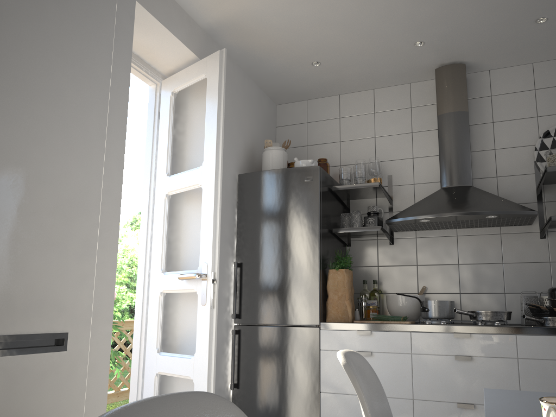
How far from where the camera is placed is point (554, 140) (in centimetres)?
311

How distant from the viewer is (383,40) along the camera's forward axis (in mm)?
3013

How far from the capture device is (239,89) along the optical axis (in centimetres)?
334

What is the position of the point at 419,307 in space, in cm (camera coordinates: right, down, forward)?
(90, 51, 305)

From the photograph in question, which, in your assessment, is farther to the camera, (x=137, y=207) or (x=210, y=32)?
(x=137, y=207)

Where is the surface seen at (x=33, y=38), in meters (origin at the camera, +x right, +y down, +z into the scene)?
(-0.58, -0.45, 1.14)

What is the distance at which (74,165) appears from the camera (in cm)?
124

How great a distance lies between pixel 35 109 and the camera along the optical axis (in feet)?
3.73

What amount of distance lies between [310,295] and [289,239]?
37 cm

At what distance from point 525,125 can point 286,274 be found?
6.17ft

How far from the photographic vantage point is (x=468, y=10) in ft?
8.86

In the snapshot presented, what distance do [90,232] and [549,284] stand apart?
280cm

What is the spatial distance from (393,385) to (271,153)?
1.66 meters

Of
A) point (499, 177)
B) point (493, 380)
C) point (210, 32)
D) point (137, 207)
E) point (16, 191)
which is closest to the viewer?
point (16, 191)

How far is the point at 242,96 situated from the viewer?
3.38 metres

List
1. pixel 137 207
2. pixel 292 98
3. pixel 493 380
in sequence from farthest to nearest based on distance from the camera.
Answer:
pixel 137 207 > pixel 292 98 > pixel 493 380

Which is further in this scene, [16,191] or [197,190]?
[197,190]

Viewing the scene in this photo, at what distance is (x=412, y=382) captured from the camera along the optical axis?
2.60 meters

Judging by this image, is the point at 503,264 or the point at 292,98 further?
the point at 292,98

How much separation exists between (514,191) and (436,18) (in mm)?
1222

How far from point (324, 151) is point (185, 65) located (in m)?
1.28

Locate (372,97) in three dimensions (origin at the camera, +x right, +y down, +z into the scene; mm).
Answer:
(715, -985, 3650)

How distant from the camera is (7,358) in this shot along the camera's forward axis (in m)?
1.03
